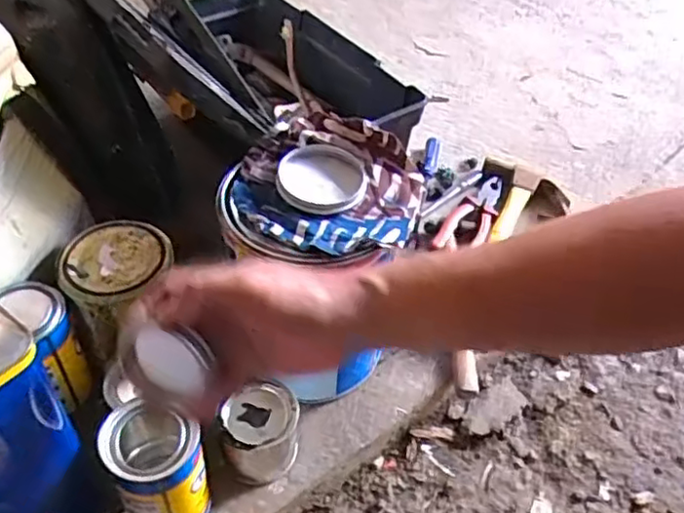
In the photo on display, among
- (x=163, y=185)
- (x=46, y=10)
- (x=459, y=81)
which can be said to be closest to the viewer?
(x=46, y=10)

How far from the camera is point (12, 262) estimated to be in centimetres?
58.9

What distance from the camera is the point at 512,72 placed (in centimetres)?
115.9

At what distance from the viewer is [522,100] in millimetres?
1098

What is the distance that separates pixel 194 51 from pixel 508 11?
771 mm

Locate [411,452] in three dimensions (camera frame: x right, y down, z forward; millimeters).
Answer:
(73, 205, 687)

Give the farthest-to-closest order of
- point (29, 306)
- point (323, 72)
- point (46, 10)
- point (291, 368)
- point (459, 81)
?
point (459, 81) → point (323, 72) → point (46, 10) → point (29, 306) → point (291, 368)

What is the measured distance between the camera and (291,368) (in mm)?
446

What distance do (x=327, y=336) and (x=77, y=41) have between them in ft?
1.407

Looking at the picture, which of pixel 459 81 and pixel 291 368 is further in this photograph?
pixel 459 81

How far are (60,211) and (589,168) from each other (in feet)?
2.379

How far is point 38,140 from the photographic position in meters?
0.632

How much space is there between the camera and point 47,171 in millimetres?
638

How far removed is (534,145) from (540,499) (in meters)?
0.543

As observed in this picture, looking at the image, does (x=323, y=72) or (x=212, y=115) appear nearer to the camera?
(x=212, y=115)

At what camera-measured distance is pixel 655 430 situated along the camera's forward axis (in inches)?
29.68

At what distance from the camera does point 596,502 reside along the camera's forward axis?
68.6cm

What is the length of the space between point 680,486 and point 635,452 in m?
0.054

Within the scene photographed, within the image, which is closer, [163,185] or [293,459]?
[293,459]

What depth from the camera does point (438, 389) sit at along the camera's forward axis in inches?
27.89

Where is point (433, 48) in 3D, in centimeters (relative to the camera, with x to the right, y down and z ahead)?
(16.8, -38.3, 120.7)

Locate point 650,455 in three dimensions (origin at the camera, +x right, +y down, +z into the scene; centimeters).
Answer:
(34.4, 22.2, 73.2)

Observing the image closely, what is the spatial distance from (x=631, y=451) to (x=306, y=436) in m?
0.370
